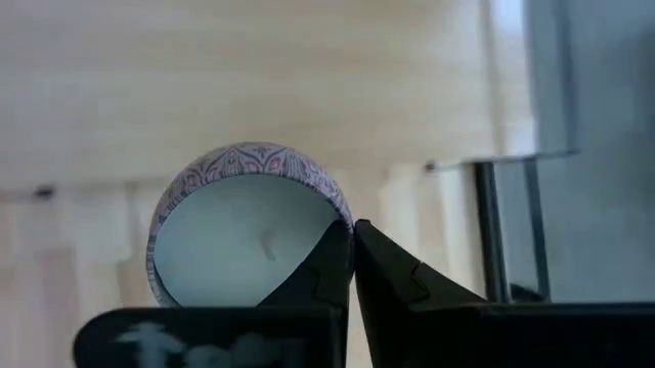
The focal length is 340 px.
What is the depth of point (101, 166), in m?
0.178
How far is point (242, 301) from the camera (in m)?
0.116
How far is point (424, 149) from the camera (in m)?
0.244
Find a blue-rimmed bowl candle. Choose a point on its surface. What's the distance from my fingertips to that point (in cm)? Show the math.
Where the fingertips would meet: pixel (359, 241), depth: about 10.9 cm
Blue-rimmed bowl candle: pixel (251, 203), depth: about 10.7 cm
Forward = object depth - fingertip depth = 10.7 - 10.9 = -0.2 cm
Right of the fingertips: about -3.5 cm
Down from the fingertips: about -1.2 cm
Total distance = sqrt(forward^2 + right^2 + down^2) = sqrt((-0.2)^2 + (-3.5)^2 + (-1.2)^2) = 3.7 cm
